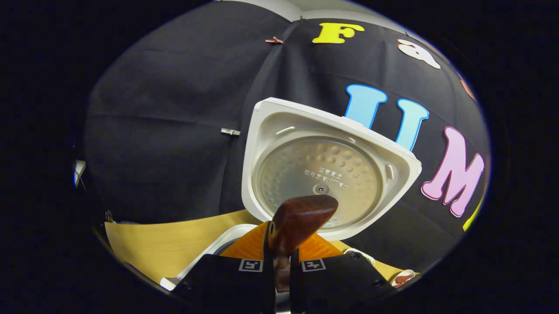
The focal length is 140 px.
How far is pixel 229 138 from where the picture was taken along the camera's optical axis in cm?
72.2

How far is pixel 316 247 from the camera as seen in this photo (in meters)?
0.083

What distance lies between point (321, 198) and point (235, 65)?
81.3 centimetres

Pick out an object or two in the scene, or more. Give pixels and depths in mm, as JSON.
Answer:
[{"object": "spoon handle", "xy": [301, 216], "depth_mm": 66}, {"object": "lid", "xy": [327, 175], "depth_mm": 177}]

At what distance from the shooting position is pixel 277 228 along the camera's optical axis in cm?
7.4

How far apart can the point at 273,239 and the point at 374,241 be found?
600 millimetres

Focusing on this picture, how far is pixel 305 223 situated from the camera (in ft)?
0.222

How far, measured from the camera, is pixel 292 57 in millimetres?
552

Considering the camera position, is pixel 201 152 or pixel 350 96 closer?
pixel 350 96

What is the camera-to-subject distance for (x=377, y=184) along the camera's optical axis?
0.156m

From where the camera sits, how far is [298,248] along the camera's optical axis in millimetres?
83

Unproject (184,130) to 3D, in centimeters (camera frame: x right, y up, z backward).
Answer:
(-55.6, 19.9, -64.8)

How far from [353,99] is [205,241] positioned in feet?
2.263

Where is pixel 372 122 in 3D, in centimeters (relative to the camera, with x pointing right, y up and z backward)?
(32.4, 15.1, -39.6)

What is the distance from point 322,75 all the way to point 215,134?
0.623 metres

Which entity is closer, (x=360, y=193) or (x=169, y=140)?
(x=360, y=193)

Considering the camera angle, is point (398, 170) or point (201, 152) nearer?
point (398, 170)

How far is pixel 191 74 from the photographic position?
19.99 inches
